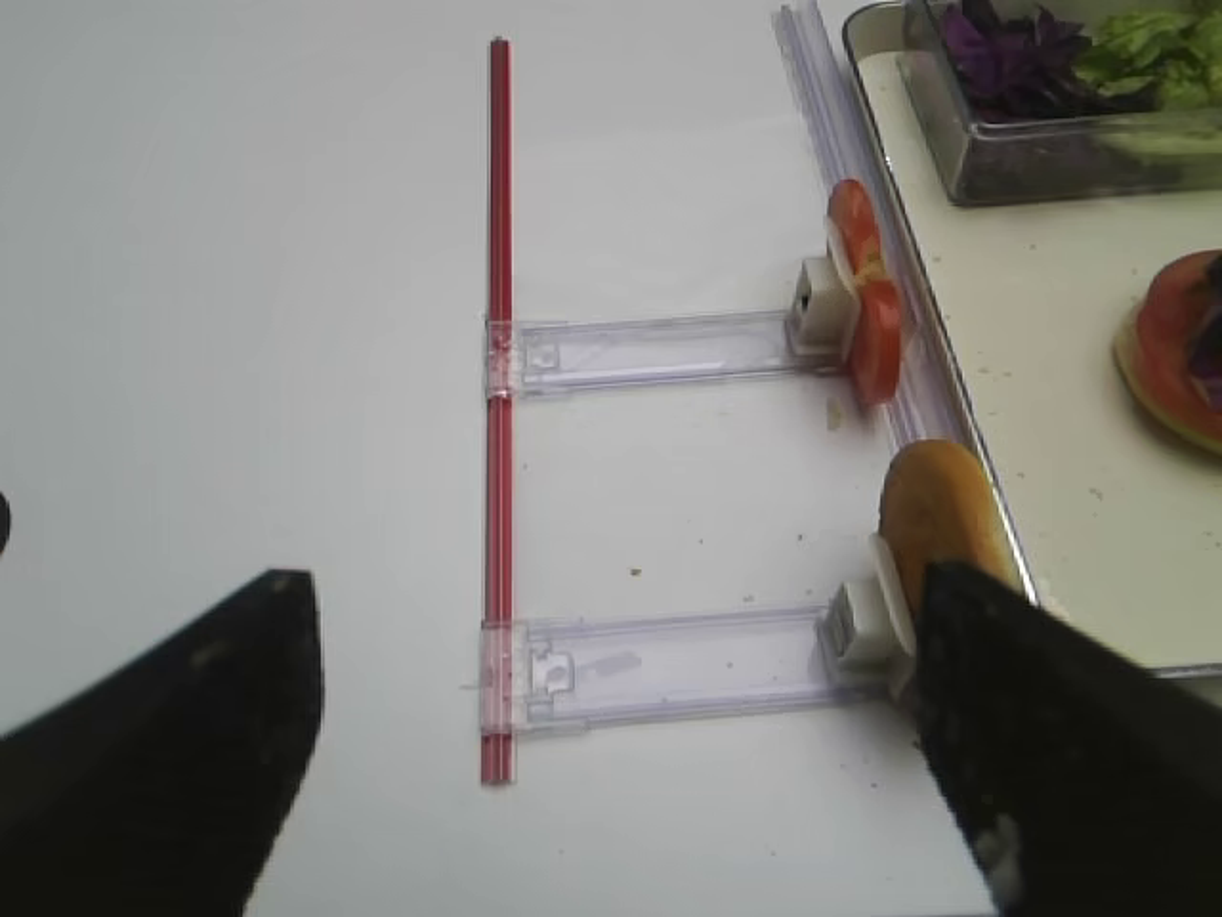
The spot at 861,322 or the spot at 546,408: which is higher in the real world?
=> The spot at 861,322.
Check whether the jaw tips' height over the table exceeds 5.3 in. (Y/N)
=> Y.
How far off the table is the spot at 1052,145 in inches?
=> ~1.2 in.
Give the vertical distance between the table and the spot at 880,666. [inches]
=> ~0.8 in.
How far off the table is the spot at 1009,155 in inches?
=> ~1.1 in.
